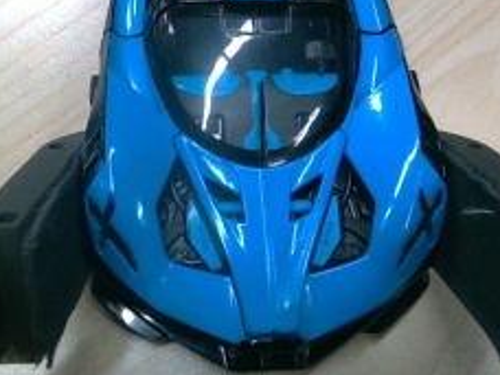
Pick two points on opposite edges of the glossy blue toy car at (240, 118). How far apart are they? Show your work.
Real size: about 5.9 cm
Endpoints: (91, 118), (428, 118)
Size in the image = 428 - 91 = 337 px
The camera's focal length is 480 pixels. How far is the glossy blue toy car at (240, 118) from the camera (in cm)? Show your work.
Depth = focal length * real size / size in the image = 480 * 5.9 / 337 = 8.4 cm
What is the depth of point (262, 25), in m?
0.086
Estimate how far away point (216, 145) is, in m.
0.080
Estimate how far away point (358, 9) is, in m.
0.095
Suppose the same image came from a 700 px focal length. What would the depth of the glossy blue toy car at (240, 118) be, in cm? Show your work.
Depth = focal length * real size / size in the image = 700 * 5.9 / 337 = 12.3 cm
